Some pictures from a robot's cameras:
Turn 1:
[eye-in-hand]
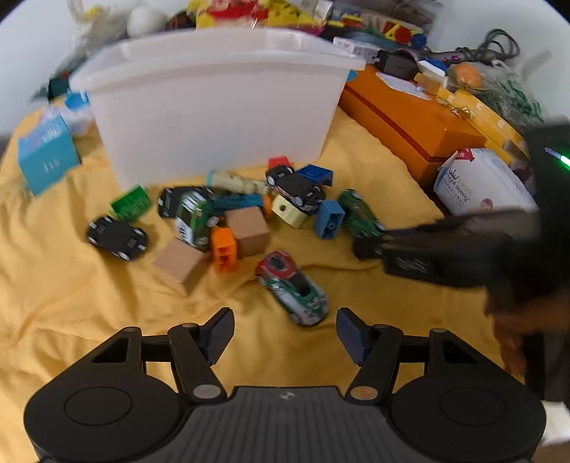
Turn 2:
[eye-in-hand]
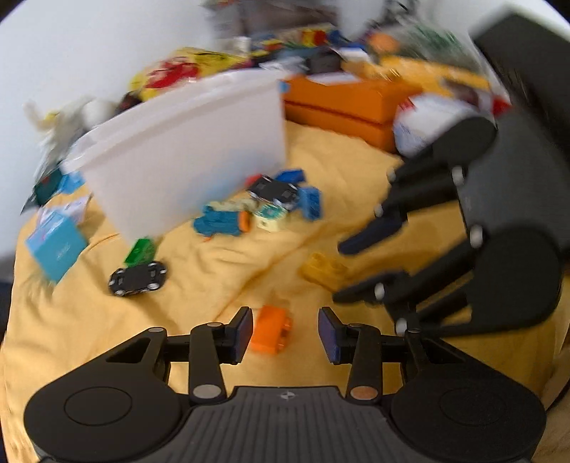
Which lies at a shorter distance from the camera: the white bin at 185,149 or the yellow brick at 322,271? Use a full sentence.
Of the white bin at 185,149 and the yellow brick at 322,271, nearest the camera position is the yellow brick.

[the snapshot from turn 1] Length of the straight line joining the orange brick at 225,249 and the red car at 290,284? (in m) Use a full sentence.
The orange brick at 225,249 and the red car at 290,284 are 0.054 metres apart.

